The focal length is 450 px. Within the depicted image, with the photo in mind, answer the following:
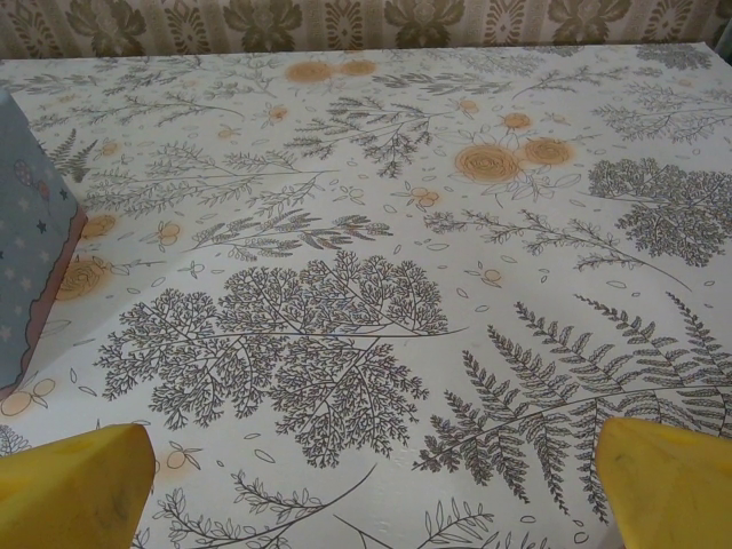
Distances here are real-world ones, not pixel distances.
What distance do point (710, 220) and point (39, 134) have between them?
1.442 feet

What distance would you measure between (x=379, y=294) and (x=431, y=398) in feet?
0.188

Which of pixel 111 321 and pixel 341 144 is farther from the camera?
pixel 341 144

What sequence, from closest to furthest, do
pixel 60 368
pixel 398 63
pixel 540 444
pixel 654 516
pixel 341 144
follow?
pixel 654 516 → pixel 540 444 → pixel 60 368 → pixel 341 144 → pixel 398 63

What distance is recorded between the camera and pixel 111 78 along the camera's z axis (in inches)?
14.74

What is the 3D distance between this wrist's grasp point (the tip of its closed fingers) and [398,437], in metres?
0.082

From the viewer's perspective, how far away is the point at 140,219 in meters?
0.256

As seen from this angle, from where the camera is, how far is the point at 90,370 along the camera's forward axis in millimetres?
192

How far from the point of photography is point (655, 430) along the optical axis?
0.266 ft

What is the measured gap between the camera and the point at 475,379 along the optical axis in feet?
0.607

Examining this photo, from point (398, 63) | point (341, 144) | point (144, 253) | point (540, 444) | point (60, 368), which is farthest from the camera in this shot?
point (398, 63)

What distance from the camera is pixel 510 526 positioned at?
0.149 m

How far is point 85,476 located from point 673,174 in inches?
12.52

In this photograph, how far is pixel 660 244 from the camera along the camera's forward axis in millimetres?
231

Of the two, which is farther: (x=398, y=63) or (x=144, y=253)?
(x=398, y=63)

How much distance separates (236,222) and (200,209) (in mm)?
26

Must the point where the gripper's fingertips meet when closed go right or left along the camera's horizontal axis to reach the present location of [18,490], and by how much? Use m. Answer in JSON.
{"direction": "left", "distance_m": 0.057}

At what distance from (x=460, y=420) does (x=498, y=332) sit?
0.151 feet

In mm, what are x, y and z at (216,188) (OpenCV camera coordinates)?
(-93, -53, 272)

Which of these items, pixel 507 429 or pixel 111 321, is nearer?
pixel 507 429

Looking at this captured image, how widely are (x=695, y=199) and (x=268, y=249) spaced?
244 millimetres

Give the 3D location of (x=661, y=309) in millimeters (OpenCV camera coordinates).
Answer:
(135, 16, 205)

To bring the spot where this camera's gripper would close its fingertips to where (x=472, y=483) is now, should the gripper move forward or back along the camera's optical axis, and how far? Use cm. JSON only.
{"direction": "forward", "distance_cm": 6.5}

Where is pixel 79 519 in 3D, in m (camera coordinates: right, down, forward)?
(-0.047, 0.040, 0.072)

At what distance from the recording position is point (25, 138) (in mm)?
210

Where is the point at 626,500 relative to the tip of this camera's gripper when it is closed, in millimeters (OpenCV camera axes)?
(48, 8, -8)

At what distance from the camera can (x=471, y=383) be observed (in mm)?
183
